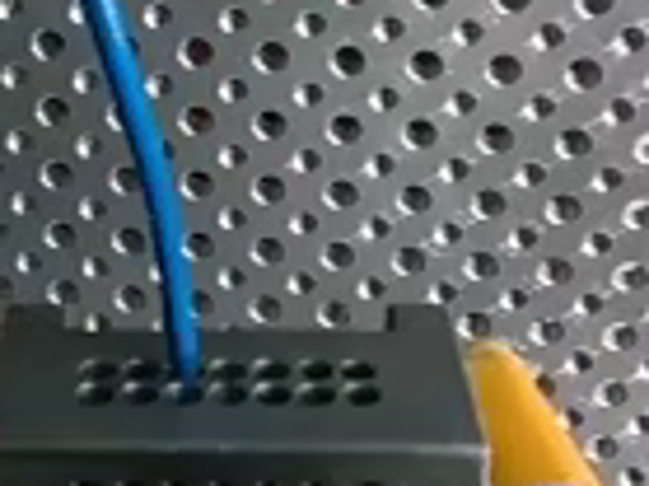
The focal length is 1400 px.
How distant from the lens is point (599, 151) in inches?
14.83

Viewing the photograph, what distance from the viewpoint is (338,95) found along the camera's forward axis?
0.37 meters

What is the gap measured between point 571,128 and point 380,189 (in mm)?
53

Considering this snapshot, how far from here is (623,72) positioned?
1.196 feet

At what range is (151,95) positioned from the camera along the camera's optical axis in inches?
14.73

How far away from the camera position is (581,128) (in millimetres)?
374

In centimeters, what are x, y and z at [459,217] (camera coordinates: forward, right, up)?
(39.0, 3.7, 0.7)

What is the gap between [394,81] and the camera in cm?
36.9

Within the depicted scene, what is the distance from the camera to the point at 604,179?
382 mm

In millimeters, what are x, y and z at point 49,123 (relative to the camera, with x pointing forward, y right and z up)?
(382, -76, 33)

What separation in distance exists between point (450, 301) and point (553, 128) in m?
0.06

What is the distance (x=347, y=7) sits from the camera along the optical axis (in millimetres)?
359

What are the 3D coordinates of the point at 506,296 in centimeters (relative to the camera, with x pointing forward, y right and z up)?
(40.3, 5.1, -1.5)

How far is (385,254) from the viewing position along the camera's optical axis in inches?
15.66
